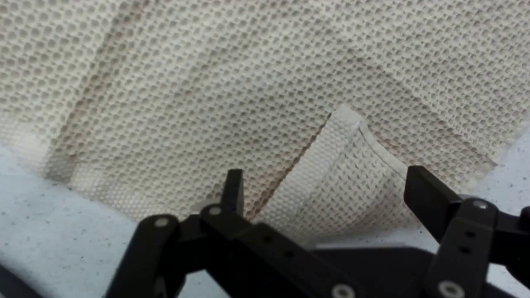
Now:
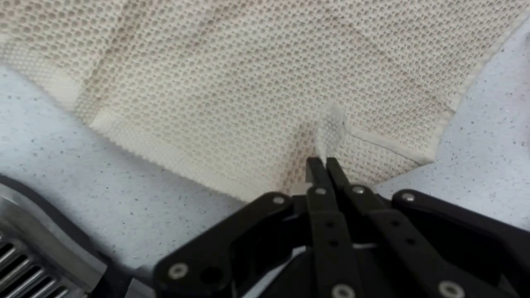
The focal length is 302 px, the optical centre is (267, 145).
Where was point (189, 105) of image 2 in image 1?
[180, 163]
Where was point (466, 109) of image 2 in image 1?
[517, 161]
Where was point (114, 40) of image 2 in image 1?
[86, 90]
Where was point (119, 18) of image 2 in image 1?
[92, 64]
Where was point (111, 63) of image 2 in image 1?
[83, 116]
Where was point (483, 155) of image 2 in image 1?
out of view
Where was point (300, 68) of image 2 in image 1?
[315, 118]
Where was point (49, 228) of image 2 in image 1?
out of view
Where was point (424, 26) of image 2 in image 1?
[469, 66]
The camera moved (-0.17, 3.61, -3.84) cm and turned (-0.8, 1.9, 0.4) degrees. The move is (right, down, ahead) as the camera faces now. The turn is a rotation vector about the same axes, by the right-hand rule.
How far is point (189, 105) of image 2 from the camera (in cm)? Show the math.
Same point in image 1: (180, 163)
Lens distortion: small
Without the rotation = (180, 163) rotated by (0.8, -1.9, -0.4) degrees = (169, 160)
Disparity in y = 160 - 105 = 55 px
Pixels from centre = 160 - 145 = 15 px
Depth = (focal length · move down - pixels from centre · move ahead) / disparity = (302 · 3.61 - 15 · (-3.84)) / 55 = (1090.22 - (-57.6)) / 55 = 1147.82 / 55 = 20.9 cm
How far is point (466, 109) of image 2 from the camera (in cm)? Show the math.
Same point in image 1: (517, 161)
Lens distortion: small
Without the rotation = (517, 161) rotated by (0.8, -1.9, -0.4) degrees = (501, 155)
Disparity in y = 155 - 109 = 46 px
Pixels from centre = 155 - 145 = 10 px
Depth = (focal length · move down - pixels from centre · move ahead) / disparity = (302 · 3.61 - 10 · (-3.84)) / 46 = (1090.22 - (-38.4)) / 46 = 1128.62 / 46 = 24.5 cm
